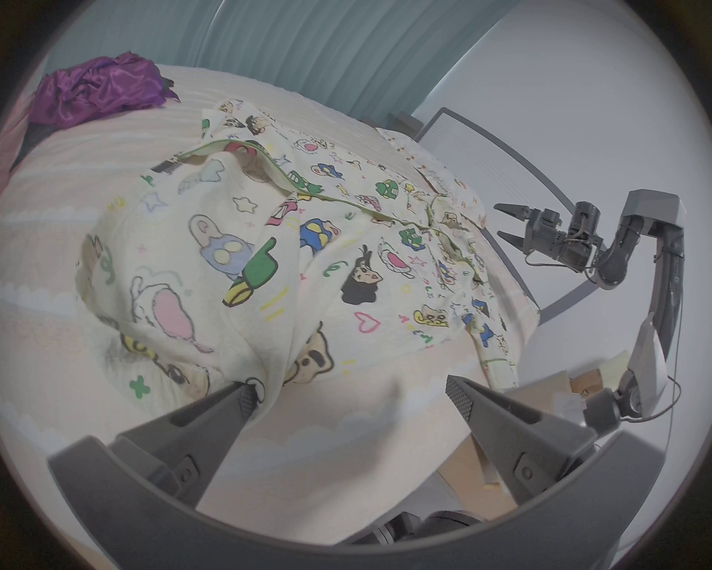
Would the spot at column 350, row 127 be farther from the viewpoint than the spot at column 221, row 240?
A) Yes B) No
A) Yes
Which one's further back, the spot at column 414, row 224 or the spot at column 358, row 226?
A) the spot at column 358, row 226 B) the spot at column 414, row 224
B) the spot at column 414, row 224
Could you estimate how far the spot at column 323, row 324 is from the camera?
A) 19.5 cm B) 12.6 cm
B) 12.6 cm
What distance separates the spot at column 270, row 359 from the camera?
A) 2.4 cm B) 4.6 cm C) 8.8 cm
C) 8.8 cm
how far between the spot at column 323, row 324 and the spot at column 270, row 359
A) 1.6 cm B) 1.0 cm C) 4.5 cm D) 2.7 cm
C) 4.5 cm
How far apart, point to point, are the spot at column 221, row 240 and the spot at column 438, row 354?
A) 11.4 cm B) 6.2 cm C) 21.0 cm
C) 21.0 cm
